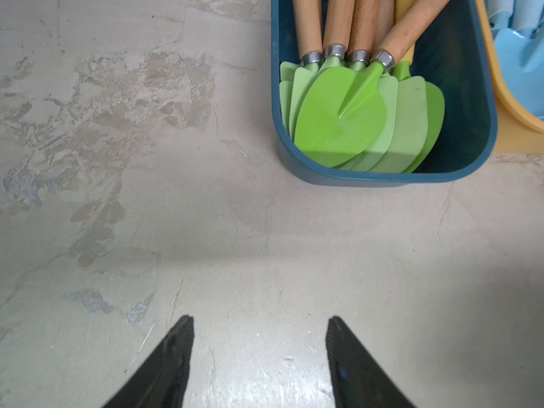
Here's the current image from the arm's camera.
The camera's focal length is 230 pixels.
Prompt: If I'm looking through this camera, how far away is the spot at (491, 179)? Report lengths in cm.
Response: about 23.1cm

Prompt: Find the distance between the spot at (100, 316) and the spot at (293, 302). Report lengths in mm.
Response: about 160mm

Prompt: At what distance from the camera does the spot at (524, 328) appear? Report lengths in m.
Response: about 0.208m

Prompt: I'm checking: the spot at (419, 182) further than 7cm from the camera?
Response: yes

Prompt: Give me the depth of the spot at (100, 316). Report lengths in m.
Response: about 0.186m

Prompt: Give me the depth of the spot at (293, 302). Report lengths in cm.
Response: about 19.8cm

